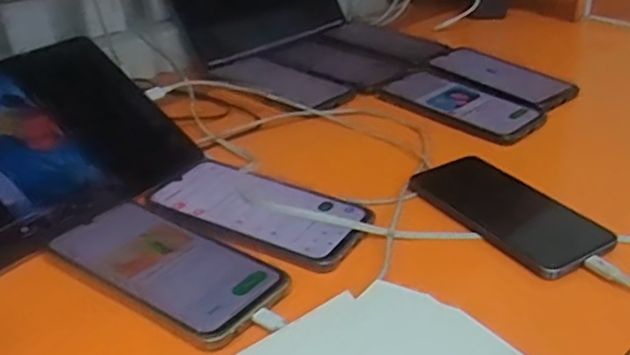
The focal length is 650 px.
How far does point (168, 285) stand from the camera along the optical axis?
42.9 centimetres

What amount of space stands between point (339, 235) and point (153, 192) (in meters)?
0.157

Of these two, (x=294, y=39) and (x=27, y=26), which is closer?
(x=27, y=26)

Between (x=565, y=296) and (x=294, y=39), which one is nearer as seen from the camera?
(x=565, y=296)

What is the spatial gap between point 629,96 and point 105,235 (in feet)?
2.652

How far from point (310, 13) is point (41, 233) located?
506 mm

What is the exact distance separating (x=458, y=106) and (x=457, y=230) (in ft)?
0.659

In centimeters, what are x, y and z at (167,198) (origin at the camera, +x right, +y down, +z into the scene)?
(-11.4, 1.8, 51.9)

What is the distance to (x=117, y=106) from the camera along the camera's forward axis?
1.913ft

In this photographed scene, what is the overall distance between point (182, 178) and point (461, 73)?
0.353m

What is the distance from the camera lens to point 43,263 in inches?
18.01

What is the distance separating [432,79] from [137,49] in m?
0.336

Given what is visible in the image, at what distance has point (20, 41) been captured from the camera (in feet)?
2.288

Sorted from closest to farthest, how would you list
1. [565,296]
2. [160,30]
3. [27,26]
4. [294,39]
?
1. [565,296]
2. [27,26]
3. [160,30]
4. [294,39]

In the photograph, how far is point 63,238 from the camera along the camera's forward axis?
0.478m

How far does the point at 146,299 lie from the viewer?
41.8 cm

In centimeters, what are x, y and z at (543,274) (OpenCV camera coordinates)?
(15.8, 6.7, 43.3)

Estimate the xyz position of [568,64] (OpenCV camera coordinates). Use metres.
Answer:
(0.381, -0.168, 0.966)

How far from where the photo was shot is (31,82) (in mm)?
561

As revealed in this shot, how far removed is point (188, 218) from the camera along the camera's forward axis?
1.630ft

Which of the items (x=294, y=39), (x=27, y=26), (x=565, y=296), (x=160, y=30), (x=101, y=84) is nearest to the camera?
(x=565, y=296)

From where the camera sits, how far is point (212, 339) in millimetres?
392

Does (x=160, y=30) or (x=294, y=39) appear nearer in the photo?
(x=160, y=30)
